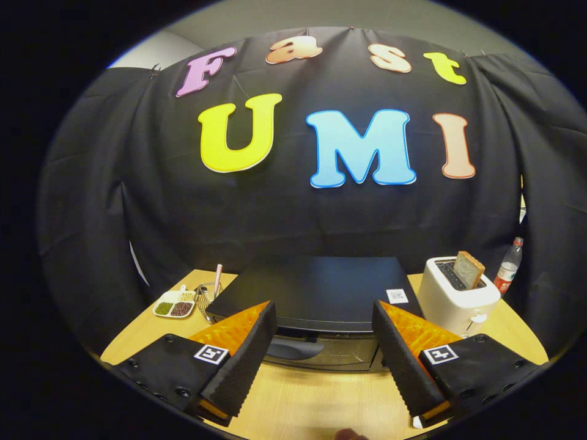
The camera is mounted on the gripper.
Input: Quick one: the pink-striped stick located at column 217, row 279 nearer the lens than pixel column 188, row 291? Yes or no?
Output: yes
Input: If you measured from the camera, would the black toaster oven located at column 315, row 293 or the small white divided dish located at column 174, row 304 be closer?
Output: the black toaster oven
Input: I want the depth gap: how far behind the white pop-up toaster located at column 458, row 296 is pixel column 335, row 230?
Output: approximately 39.5 cm
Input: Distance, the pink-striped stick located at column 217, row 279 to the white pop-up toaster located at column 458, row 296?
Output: approximately 53.8 cm
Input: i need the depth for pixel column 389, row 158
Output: approximately 54.0 cm
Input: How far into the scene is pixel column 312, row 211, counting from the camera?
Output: approximately 61.9 cm
